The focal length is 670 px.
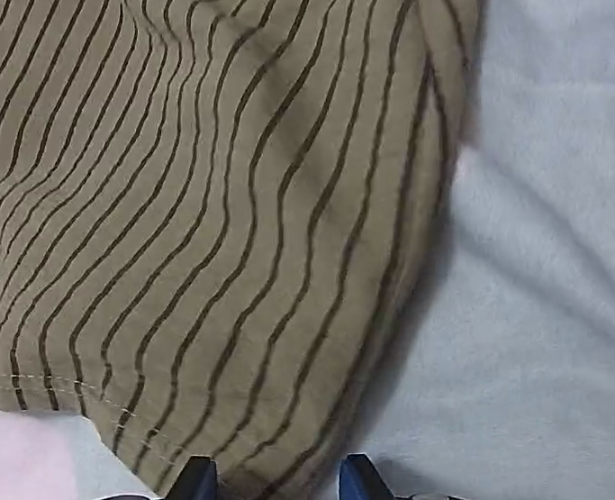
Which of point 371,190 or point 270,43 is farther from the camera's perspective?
point 270,43

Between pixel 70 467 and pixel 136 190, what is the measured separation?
8.7 cm

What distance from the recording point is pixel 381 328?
0.155 metres

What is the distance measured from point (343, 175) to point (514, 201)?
4.3 centimetres

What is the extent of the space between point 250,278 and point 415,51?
0.248 feet

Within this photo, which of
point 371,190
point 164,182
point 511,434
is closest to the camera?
point 511,434

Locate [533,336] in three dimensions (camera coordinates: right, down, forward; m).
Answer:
(0.051, 0.019, 0.146)

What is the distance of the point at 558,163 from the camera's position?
0.520 ft

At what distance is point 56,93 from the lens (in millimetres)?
235

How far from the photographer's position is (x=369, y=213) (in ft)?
0.540

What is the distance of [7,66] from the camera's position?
0.798 feet

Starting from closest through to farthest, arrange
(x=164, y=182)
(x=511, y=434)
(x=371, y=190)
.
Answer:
(x=511, y=434) → (x=371, y=190) → (x=164, y=182)

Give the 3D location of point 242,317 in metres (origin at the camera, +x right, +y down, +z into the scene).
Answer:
(-0.016, 0.017, 0.166)

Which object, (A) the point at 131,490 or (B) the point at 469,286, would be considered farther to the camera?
(A) the point at 131,490

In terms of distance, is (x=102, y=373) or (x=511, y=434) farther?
(x=102, y=373)

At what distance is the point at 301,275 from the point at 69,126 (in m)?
0.118

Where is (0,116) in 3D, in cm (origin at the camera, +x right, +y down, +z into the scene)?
(-11.8, -5.4, 23.9)

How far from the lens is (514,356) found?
0.146 metres

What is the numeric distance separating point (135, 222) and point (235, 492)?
8.5 centimetres

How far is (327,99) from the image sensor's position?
0.596ft

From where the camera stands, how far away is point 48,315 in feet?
0.614

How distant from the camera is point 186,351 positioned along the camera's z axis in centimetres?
16.7

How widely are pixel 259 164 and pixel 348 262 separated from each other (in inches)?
1.48
